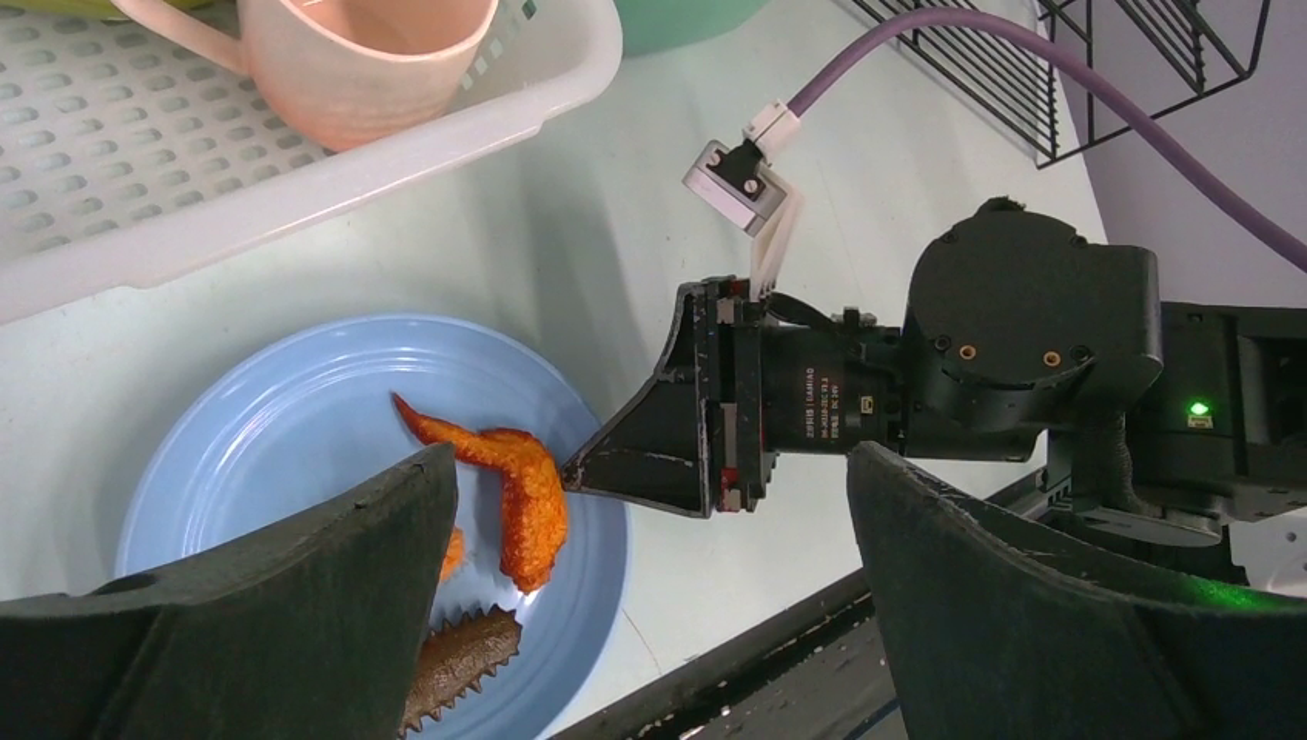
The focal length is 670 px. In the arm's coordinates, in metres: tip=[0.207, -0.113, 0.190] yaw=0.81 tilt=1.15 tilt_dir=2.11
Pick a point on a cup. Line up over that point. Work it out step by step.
Cup: pixel (356, 65)
Spot straight below the gripper: (447, 483)
Gap right in the image ≈ -0.062 m
Gap up in the image ≈ 0.139 m
Image right, in the arm's axes = (cos(yaw), sin(yaw)) = (cos(0.81), sin(0.81)) = (0.689, 0.724)
Image up, in the arm's axes = (-sin(yaw), cos(yaw)) = (-0.724, 0.689)
Move = gap right * image right + gap up * image up = -0.062 * (0.689, 0.724) + 0.139 * (-0.724, 0.689) = (-0.143, 0.051) m
New position = tip + move = (0.207, -0.113) + (-0.143, 0.051) = (0.064, -0.062) m
Length of the move = sqrt((-0.143)^2 + 0.051^2) = 0.152 m
Lined up already (within 0.02 m)? 0.152 >= 0.02, so no
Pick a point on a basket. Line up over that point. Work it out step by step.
Basket: pixel (161, 173)
Spot straight below the gripper: (447, 483)
Gap right in the image ≈ -0.123 m
Gap up in the image ≈ 0.120 m
Image right, in the arm's axes = (cos(yaw), sin(yaw)) = (cos(0.81), sin(0.81)) = (0.689, 0.724)
Image up, in the arm's axes = (-sin(yaw), cos(yaw)) = (-0.724, 0.689)
Move = gap right * image right + gap up * image up = -0.123 * (0.689, 0.724) + 0.120 * (-0.724, 0.689) = (-0.172, -0.006) m
New position = tip + move = (0.207, -0.113) + (-0.172, -0.006) = (0.035, -0.119) m
Length of the move = sqrt((-0.172)^2 + (-0.006)^2) = 0.172 m
Lined up already (within 0.02 m)? 0.172 >= 0.02, so no
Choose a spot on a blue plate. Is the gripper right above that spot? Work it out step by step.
Blue plate: pixel (292, 430)
Spot straight below the gripper: (447, 483)
Gap right in the image ≈ -0.066 m
Gap up in the image ≈ 0.020 m
Image right, in the arm's axes = (cos(yaw), sin(yaw)) = (cos(0.81), sin(0.81)) = (0.689, 0.724)
Image up, in the arm's axes = (-sin(yaw), cos(yaw)) = (-0.724, 0.689)
Move = gap right * image right + gap up * image up = -0.066 * (0.689, 0.724) + 0.020 * (-0.724, 0.689) = (-0.060, -0.034) m
New position = tip + move = (0.207, -0.113) + (-0.060, -0.034) = (0.147, -0.147) m
Length of the move = sqrt((-0.060)^2 + (-0.034)^2) = 0.069 m
Lined up (within 0.02 m)? 0.069 >= 0.02, so no
